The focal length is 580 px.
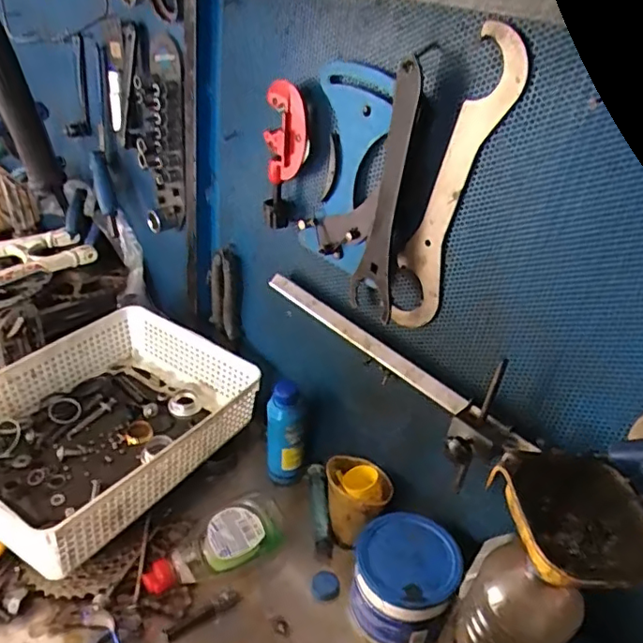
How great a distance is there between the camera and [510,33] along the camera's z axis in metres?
0.414

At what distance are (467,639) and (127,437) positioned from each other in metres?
0.456

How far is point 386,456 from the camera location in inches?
25.91

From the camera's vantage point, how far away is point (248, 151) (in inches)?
26.67

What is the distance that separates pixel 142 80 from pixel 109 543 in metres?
0.561

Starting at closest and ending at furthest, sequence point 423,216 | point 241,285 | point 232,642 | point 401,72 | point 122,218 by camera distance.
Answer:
point 401,72 < point 423,216 < point 232,642 < point 241,285 < point 122,218

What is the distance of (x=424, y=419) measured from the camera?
595 mm

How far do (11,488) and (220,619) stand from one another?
0.899ft

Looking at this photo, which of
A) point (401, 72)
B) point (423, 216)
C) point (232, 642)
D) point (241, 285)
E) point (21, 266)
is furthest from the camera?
point (21, 266)

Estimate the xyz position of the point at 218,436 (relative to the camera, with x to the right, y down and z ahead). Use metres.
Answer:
(-0.126, 0.141, 0.711)

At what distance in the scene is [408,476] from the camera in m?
0.638

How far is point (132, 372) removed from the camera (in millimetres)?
825

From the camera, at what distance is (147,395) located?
0.789 m

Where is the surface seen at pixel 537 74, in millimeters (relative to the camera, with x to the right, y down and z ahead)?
(155, -178, 417)

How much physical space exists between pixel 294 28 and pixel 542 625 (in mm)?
550

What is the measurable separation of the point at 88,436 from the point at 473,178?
54.9 centimetres

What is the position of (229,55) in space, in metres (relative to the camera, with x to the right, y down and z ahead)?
(-0.102, -0.295, 0.643)

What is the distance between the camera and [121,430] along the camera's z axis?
73.1cm

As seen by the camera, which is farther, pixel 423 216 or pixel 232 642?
pixel 232 642

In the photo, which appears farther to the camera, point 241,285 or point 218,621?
point 241,285

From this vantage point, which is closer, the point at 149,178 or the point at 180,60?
the point at 180,60

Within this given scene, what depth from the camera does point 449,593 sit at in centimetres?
54.7

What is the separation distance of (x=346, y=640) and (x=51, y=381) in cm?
48.7
